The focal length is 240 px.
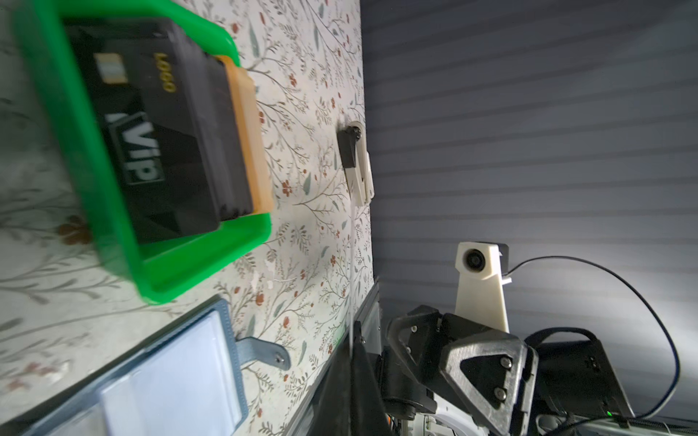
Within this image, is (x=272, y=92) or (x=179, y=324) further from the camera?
(x=272, y=92)

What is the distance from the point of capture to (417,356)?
0.230 metres

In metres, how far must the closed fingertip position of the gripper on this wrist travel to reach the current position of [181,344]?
0.123

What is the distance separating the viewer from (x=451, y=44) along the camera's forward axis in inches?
22.62

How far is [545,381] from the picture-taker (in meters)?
0.232

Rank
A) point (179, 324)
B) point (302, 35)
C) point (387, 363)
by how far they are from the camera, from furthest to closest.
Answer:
point (387, 363) → point (302, 35) → point (179, 324)

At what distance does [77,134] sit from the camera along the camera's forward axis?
0.091 m

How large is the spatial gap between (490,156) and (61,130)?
2.182ft

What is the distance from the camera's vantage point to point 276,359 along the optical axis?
19.6 centimetres

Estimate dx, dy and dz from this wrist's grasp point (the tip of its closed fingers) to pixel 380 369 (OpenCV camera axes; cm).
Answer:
(5.0, 17.3, 29.3)

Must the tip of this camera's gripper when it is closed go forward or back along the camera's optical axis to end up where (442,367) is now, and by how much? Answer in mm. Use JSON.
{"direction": "forward", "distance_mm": 70}

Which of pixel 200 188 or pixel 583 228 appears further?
pixel 583 228

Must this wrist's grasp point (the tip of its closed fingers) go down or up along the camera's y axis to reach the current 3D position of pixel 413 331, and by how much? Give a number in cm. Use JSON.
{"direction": "down", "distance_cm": 5.2}

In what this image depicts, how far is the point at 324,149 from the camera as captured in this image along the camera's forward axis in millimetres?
383

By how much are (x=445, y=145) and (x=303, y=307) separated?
1.638ft

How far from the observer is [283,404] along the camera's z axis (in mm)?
271

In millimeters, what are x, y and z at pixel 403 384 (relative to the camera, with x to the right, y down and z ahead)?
(77, 220, 347)

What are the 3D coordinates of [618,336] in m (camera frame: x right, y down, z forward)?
(0.604, 0.247, 0.546)

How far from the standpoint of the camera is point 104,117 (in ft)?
0.358

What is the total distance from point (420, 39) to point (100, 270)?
0.707 meters

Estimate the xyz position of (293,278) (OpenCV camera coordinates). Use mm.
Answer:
(-66, 68, 293)

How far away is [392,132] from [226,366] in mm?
595

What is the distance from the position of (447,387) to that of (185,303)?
21.9 centimetres

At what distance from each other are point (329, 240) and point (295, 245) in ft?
0.324

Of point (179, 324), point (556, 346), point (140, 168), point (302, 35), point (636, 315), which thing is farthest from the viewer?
point (636, 315)

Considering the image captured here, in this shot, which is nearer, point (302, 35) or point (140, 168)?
point (140, 168)

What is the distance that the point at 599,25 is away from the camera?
1.606 feet
